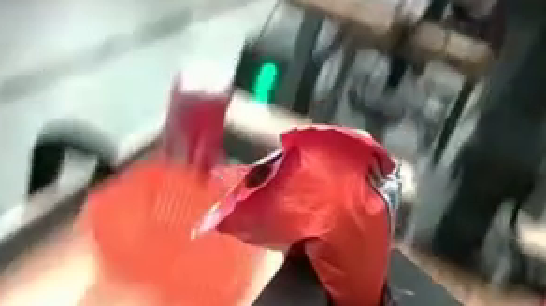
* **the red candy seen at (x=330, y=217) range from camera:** 92 mm
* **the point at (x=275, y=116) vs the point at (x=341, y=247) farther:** the point at (x=275, y=116)
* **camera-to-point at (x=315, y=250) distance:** 91 mm
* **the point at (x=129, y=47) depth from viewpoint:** 3385 mm
